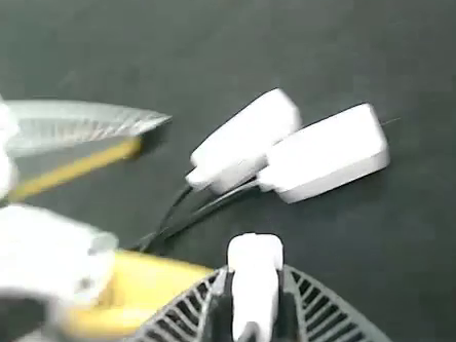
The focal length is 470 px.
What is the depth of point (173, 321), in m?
0.100
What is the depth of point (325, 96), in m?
0.256
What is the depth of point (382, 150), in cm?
22.1
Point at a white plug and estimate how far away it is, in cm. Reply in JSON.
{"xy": [254, 258], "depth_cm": 12.3}
